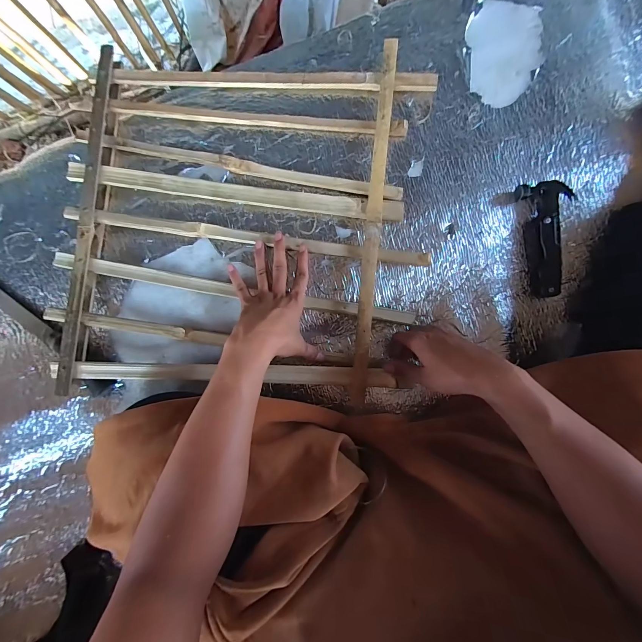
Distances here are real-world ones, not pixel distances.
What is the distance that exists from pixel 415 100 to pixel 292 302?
1.143ft

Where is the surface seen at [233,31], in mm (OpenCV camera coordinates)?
(-270, -897, 916)

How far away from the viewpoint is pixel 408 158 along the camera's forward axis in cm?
44.1

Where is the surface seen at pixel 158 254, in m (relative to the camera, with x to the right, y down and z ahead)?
(-0.241, -0.099, 0.438)

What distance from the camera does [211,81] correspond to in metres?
0.449

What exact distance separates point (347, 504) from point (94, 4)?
59.12 inches

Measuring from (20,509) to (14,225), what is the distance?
44.7 centimetres

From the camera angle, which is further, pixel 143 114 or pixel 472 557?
pixel 143 114

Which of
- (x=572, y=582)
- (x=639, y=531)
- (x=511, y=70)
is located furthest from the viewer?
(x=511, y=70)

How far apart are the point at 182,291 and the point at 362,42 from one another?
1.507 ft

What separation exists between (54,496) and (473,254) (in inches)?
29.09

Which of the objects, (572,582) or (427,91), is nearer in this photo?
(572,582)

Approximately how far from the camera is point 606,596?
0.260 m

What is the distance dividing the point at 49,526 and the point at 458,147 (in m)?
0.841

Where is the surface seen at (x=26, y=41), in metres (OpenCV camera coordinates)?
(-0.937, -0.889, 0.928)

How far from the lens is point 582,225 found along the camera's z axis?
0.438 m

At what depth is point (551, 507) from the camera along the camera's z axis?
294mm

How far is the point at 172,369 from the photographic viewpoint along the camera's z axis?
426 millimetres

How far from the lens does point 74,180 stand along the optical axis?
0.438 meters

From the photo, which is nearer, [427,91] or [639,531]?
[639,531]

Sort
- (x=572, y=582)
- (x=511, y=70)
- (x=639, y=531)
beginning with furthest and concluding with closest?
(x=511, y=70)
(x=572, y=582)
(x=639, y=531)

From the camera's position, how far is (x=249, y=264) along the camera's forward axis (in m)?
0.442

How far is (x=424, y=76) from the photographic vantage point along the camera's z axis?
427 mm
